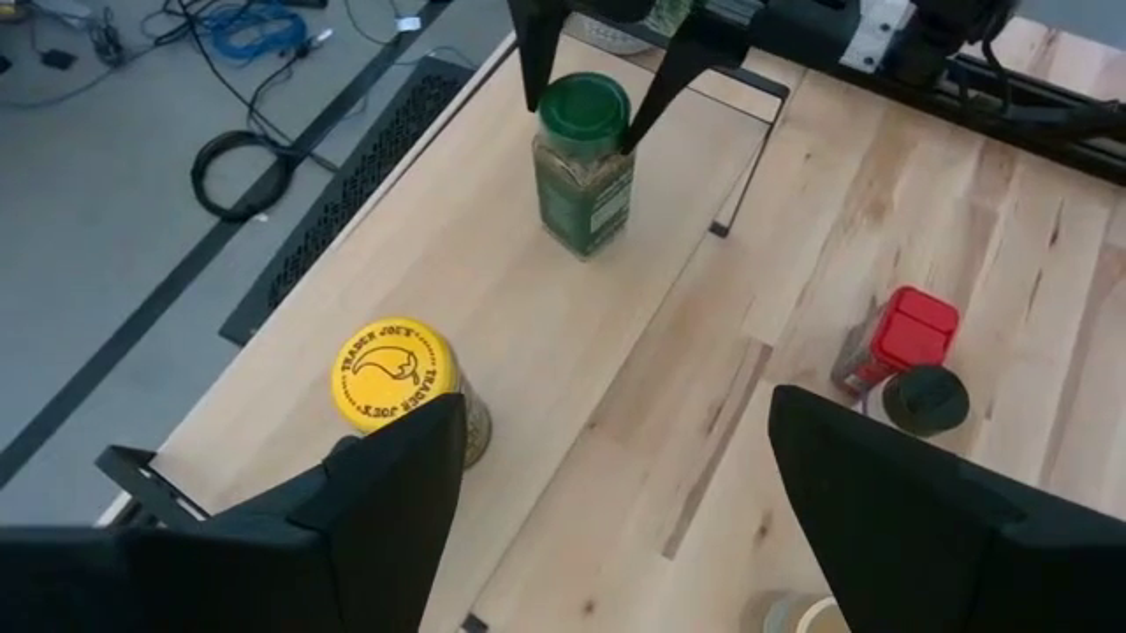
- the green-lidded jar at column 584, row 159 - width (millimeters): 52
- camera proximity the yellow-lidded jar at column 402, row 391 vs the shelf at column 528, row 334: yellow-lidded jar
